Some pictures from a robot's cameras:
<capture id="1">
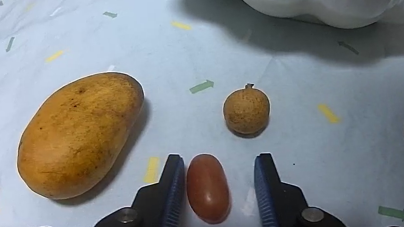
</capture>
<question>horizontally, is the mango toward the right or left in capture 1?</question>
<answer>left</answer>
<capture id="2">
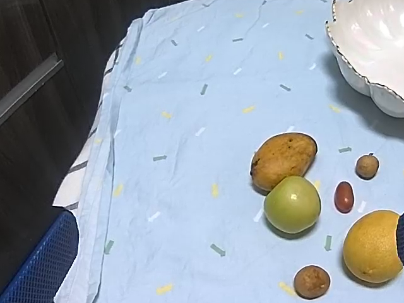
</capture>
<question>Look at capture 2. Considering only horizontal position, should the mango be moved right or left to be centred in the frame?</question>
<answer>left</answer>
